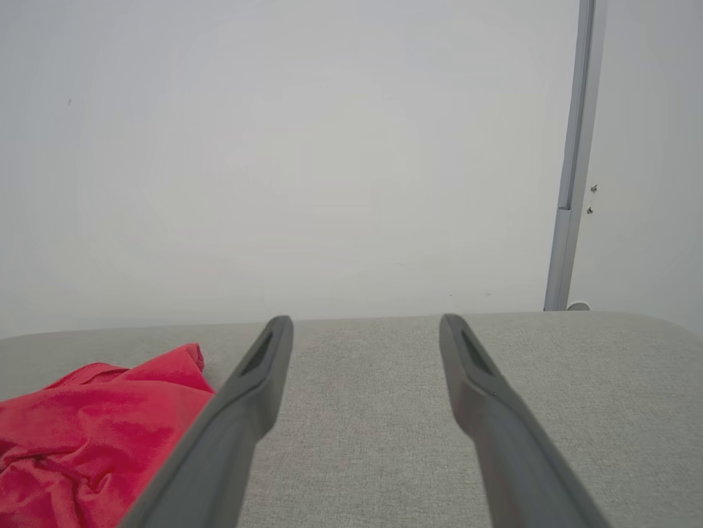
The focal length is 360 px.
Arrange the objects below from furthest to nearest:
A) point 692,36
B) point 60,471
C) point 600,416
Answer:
point 692,36 → point 600,416 → point 60,471

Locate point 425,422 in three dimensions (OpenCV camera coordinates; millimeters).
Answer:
(63, 135, 308)

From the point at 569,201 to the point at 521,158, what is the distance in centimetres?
14.8

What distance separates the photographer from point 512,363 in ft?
1.224

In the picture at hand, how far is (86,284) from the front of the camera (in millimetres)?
700

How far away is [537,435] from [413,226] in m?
0.558

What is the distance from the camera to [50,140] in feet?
1.995

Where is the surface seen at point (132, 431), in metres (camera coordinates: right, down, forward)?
(-0.147, 0.112, 0.242)

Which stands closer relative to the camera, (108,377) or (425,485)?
(425,485)

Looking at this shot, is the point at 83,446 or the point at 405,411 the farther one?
the point at 405,411

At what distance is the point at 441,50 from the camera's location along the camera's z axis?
0.515 metres

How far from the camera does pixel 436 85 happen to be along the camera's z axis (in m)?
0.532

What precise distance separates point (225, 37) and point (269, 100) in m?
0.108

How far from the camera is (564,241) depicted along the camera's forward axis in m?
0.656

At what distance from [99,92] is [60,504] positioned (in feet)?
1.980

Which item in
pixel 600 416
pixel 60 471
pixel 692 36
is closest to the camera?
pixel 60 471

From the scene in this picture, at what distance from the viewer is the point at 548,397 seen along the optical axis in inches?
12.74

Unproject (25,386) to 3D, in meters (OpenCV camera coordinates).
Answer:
(-0.392, 0.147, 0.429)

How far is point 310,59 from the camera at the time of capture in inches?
21.03

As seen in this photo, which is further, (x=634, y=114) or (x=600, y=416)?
(x=634, y=114)

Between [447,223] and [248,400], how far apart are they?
0.568m

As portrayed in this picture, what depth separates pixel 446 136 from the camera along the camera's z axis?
0.557m

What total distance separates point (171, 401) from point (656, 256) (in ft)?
2.674
